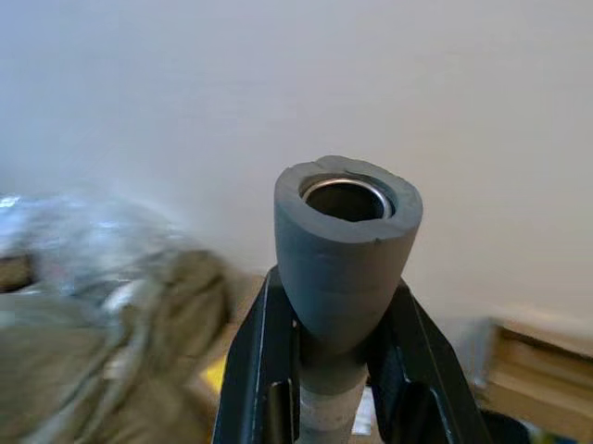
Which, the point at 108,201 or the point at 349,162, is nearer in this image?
the point at 349,162

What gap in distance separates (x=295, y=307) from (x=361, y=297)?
0.047 ft

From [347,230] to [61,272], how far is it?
93.1 centimetres

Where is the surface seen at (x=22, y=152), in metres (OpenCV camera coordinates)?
(-0.683, -0.170, 0.906)

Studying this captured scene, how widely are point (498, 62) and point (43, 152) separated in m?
0.97

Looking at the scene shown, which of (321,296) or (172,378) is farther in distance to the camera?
(172,378)

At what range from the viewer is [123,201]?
881 millimetres

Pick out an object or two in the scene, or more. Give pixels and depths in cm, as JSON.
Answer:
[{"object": "long handle", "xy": [348, 231], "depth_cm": 6.0}]

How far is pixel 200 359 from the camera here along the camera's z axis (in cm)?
78.6

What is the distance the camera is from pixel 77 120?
2.585ft

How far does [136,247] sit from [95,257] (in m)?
0.09

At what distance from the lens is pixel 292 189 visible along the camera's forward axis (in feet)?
0.23

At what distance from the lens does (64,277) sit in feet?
2.66

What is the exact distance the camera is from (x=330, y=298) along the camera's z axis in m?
0.07

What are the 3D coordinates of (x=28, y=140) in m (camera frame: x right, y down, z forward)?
(-0.646, -0.192, 0.874)

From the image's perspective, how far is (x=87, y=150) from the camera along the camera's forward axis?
0.83 meters

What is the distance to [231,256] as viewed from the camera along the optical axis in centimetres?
88.6

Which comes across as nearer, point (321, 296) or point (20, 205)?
point (321, 296)
